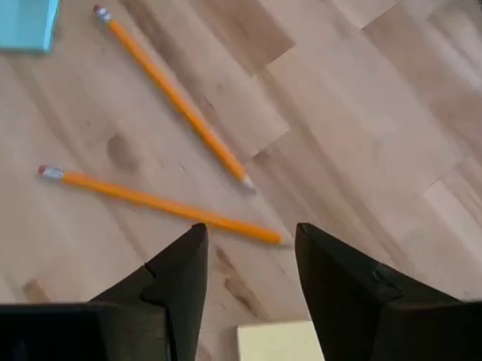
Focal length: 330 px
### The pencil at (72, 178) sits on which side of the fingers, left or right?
left

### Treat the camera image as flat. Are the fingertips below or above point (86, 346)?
above

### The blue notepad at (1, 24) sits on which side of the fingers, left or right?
left

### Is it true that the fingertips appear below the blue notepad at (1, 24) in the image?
yes

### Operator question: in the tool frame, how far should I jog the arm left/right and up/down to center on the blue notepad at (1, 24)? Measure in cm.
left: 18.7; up: 8.1

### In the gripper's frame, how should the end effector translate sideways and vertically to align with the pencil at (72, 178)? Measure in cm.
left: 11.9; down: 2.5

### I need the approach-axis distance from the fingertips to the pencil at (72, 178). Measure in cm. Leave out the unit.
12.1

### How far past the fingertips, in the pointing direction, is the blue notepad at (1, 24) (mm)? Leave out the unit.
184

